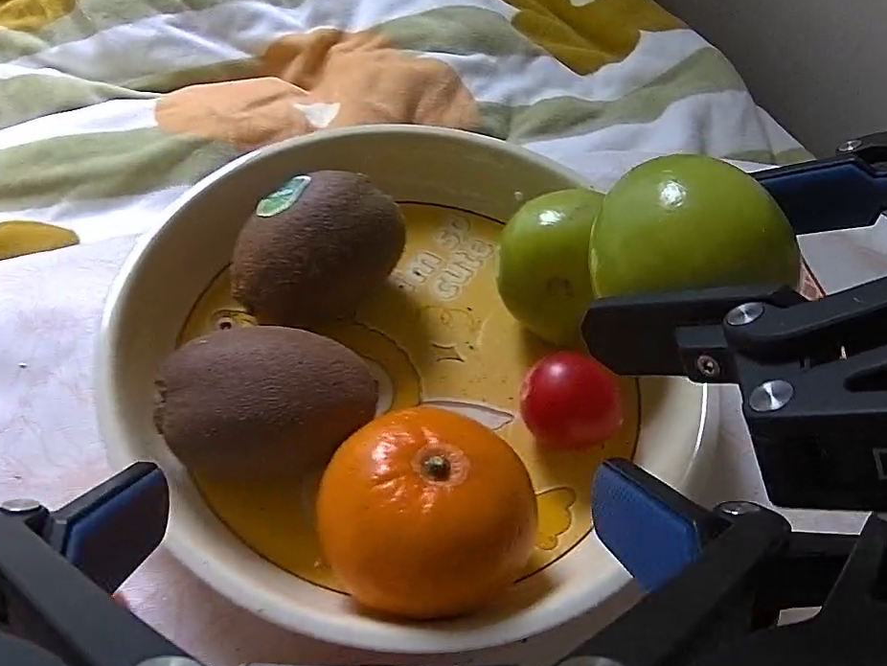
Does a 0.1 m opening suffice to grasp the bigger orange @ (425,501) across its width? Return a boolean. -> True
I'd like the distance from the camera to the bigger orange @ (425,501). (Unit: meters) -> 0.169
